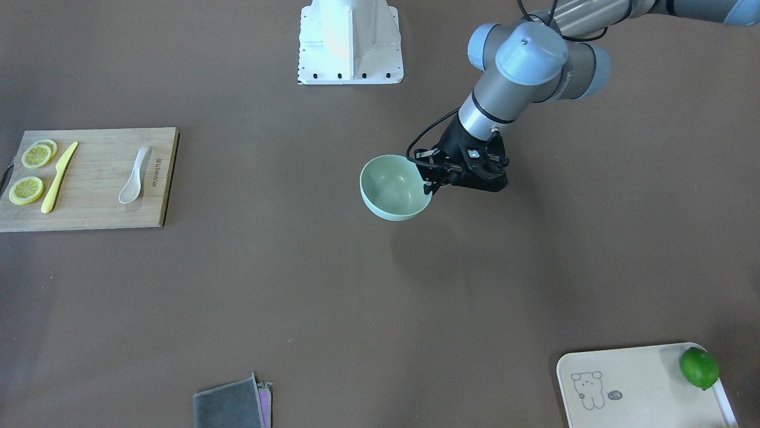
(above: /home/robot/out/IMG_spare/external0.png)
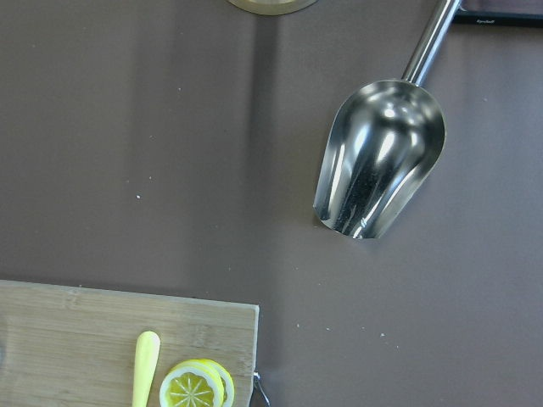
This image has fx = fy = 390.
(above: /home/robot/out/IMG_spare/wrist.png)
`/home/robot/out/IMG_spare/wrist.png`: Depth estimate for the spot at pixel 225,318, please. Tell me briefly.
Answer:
Somewhere near 14.8 in.
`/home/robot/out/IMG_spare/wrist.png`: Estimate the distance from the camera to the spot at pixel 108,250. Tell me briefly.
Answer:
That's 16.0 in.
